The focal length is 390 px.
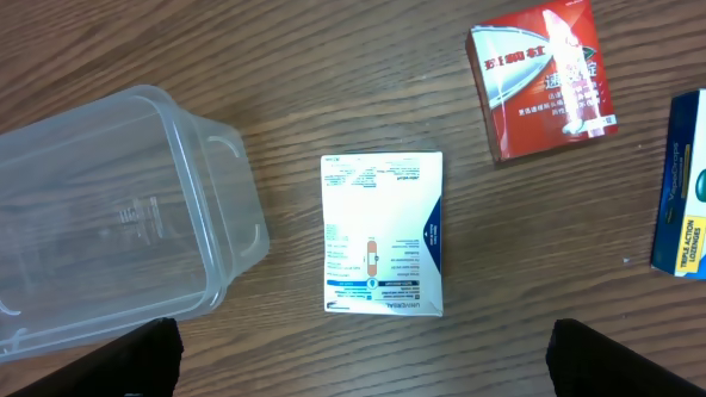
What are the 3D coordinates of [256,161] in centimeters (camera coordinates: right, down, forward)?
(-7.6, -2.9, 31.0)

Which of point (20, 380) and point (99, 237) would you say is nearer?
point (99, 237)

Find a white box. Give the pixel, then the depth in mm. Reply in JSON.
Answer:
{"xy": [382, 234], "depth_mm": 256}

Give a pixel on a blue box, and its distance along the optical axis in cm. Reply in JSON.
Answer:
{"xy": [703, 181], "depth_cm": 22.3}

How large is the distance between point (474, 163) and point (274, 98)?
0.522 feet

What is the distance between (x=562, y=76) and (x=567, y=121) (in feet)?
0.089

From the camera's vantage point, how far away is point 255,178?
1.021ft

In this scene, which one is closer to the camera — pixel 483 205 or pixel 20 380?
pixel 483 205

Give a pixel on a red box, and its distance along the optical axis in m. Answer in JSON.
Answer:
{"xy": [542, 74], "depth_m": 0.235}

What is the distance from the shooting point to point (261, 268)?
0.315 metres

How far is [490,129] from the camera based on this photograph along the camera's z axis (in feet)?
0.835

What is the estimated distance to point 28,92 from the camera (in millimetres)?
348

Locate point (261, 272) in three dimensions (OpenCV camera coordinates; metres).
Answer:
(-0.074, 0.060, 0.316)

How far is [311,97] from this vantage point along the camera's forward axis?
0.974 feet

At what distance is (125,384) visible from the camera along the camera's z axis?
0.250ft

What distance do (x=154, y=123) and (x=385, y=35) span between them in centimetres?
20.1

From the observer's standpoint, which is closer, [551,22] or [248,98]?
[551,22]

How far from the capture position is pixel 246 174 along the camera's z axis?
0.299 m

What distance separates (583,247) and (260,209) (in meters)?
0.238

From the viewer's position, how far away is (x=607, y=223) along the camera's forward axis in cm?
26.1
